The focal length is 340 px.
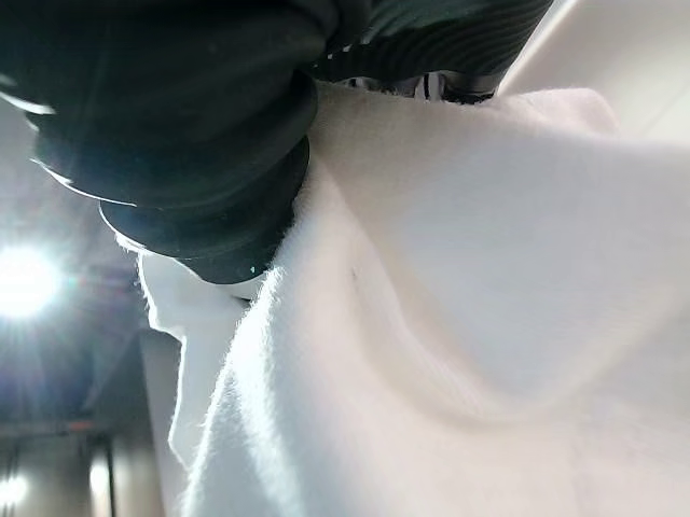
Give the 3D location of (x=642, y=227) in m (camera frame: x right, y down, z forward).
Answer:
(0.085, -0.013, 0.092)

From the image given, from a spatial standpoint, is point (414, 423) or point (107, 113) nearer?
point (107, 113)

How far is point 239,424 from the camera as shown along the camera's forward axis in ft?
0.25

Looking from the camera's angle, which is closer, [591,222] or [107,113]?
[107,113]

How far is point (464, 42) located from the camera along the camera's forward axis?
0.235 ft

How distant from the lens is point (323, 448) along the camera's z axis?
6.9 cm

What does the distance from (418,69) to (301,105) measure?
0.04 meters

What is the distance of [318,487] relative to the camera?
0.07 meters

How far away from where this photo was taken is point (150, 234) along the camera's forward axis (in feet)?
0.23

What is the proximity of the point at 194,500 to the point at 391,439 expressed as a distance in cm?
4.8

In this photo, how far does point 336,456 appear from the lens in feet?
0.23

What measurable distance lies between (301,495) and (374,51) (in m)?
0.09

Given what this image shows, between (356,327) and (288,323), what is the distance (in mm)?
16

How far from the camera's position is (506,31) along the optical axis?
0.229 ft

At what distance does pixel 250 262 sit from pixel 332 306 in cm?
2.5

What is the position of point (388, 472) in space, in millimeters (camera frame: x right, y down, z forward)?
(12, 41, 71)

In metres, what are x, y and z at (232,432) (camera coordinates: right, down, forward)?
(-0.022, 0.036, 0.078)

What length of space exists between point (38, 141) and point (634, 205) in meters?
0.14

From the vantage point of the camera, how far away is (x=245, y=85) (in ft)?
0.17

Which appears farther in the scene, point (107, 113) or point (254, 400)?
point (254, 400)

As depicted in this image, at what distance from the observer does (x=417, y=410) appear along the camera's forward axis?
0.269 feet
